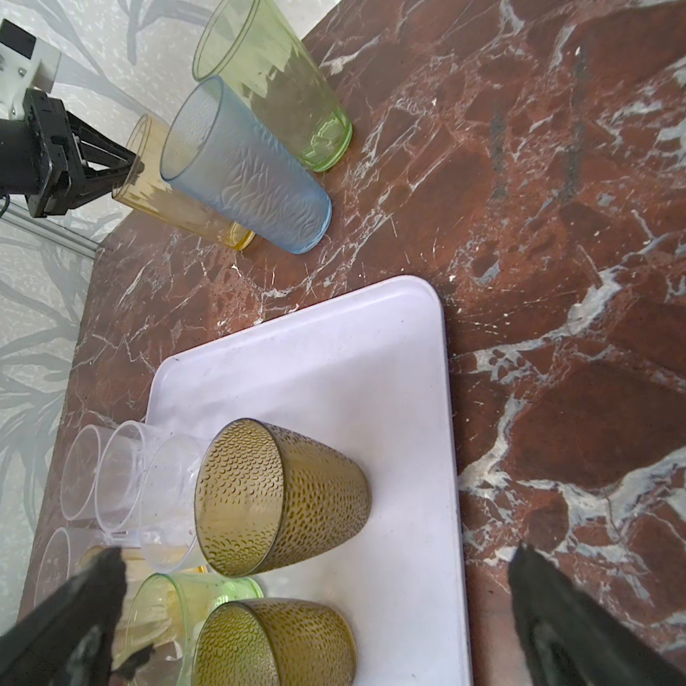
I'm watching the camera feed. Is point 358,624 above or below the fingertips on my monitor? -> Below.
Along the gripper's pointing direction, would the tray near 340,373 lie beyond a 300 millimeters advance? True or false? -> False.
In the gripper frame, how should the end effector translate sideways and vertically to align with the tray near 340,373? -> Right 26 millimeters and down 72 millimeters.
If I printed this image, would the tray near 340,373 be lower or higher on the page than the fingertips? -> Higher.
